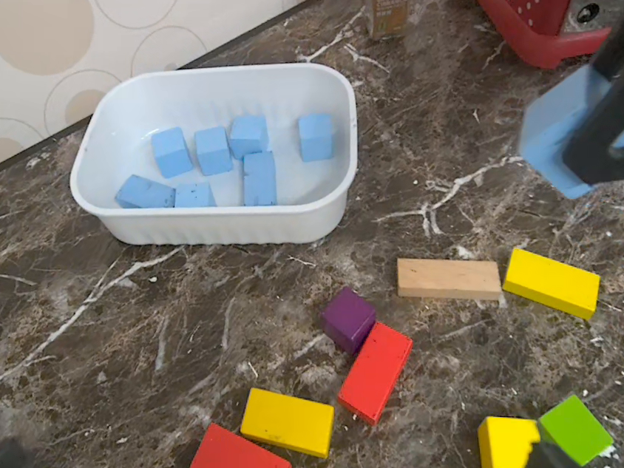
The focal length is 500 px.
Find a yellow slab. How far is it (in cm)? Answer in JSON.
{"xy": [292, 422], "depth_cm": 33.5}
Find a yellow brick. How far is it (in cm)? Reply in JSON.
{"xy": [543, 281], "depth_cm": 36.9}
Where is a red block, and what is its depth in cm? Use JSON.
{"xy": [233, 462], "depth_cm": 32.4}
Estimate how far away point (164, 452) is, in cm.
34.8
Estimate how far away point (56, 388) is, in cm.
38.5
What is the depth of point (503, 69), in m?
0.53
